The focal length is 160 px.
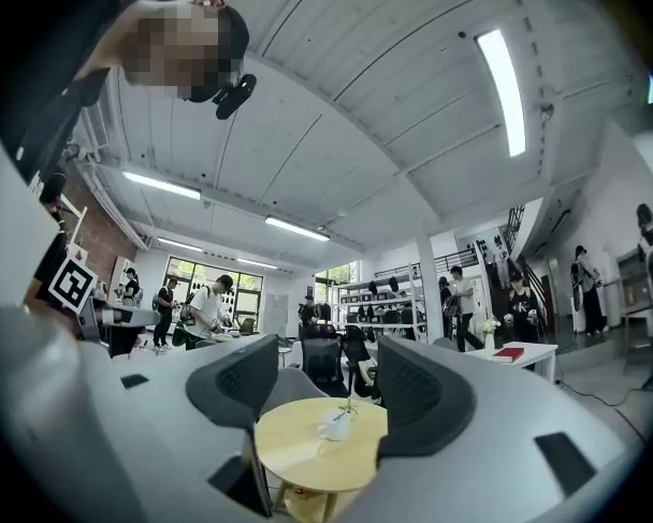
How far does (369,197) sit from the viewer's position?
7.722 ft

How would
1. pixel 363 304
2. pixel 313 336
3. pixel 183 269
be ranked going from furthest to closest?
pixel 183 269, pixel 363 304, pixel 313 336

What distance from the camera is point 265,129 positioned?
4.484 ft

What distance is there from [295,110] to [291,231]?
2.472 meters

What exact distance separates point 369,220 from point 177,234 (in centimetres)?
445.3

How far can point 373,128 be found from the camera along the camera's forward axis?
1335 millimetres

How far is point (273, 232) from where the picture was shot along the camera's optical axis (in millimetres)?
3533

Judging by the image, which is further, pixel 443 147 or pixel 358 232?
pixel 358 232

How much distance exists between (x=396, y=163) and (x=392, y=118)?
50.6cm

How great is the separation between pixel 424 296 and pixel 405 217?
1513mm

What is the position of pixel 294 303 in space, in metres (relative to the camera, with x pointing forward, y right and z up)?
(6.480, -1.293, -1.715)

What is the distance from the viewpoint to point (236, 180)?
2.043 meters

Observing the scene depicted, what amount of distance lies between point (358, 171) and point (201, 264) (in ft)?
19.618

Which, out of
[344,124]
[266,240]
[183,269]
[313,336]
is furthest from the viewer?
[183,269]

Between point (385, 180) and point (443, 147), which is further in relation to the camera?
point (385, 180)

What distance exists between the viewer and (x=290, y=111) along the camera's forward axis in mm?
1194

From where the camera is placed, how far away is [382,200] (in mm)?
2401

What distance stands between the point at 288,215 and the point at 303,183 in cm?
87.3

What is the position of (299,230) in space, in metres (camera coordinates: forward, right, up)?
(2.640, -0.454, 0.515)

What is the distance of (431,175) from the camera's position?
181.2 centimetres

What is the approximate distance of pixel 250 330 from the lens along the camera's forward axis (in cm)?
369.9

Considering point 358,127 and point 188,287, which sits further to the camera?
point 188,287

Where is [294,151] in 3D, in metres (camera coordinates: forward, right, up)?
(1.659, -0.372, 1.275)
